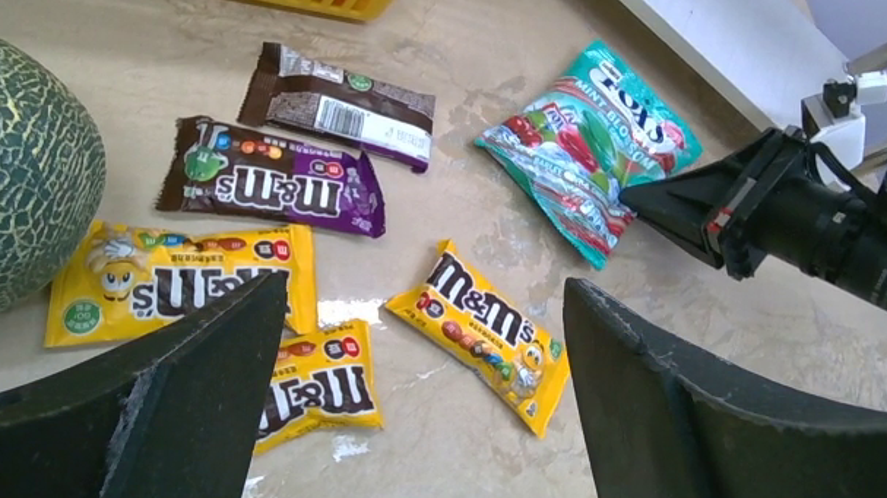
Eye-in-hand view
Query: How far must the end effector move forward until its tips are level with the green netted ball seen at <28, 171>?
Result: Approximately 2.4 inches.
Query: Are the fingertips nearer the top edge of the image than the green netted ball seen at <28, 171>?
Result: No.
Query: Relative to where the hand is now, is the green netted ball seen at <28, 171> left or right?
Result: Left.
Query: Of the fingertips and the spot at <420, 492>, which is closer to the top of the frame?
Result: The fingertips.
